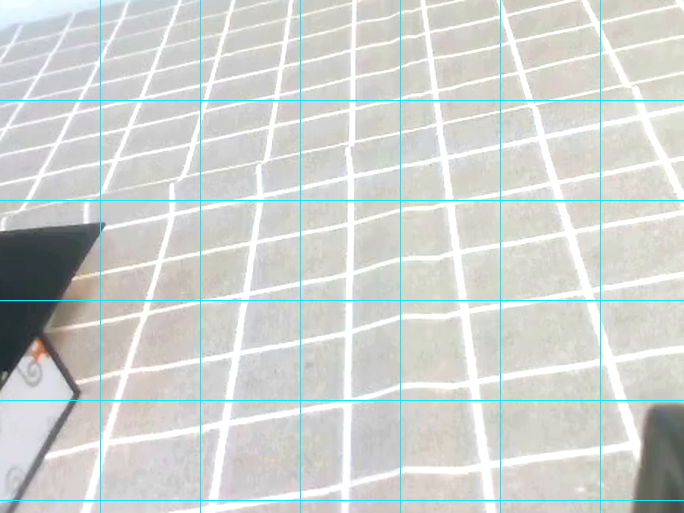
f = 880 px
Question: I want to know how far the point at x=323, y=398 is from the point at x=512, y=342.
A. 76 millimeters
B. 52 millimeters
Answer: A

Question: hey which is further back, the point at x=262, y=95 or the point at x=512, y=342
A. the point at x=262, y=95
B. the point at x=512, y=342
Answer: A

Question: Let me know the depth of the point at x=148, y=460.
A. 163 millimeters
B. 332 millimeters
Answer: B

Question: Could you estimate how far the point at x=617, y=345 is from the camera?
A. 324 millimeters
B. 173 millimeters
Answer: A

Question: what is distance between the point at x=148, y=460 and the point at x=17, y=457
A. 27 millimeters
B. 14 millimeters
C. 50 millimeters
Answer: C

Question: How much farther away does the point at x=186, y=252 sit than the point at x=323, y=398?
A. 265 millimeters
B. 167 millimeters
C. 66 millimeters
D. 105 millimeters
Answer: D

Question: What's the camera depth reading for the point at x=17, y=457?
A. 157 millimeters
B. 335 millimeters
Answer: B

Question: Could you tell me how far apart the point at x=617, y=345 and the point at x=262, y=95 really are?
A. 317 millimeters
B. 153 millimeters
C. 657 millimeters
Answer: A

